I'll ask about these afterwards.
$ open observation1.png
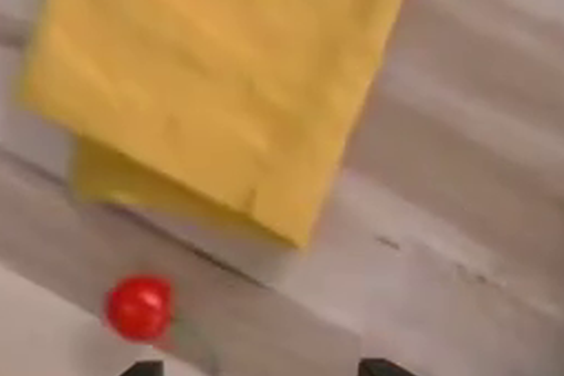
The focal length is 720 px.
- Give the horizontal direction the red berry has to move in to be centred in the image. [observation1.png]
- Right.
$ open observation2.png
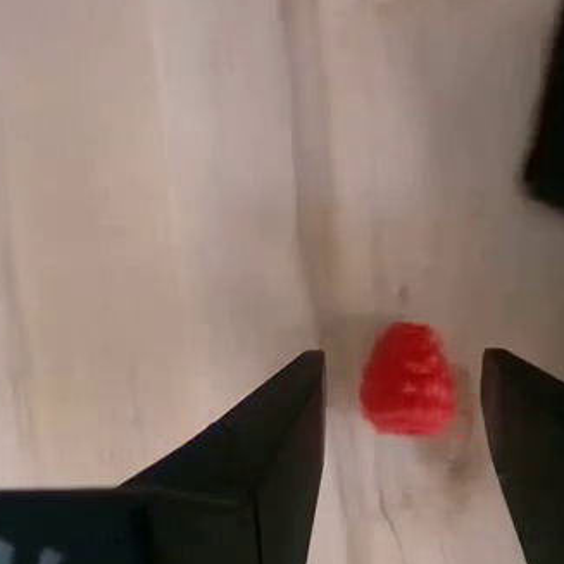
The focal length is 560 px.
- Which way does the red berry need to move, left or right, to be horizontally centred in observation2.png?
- Left.
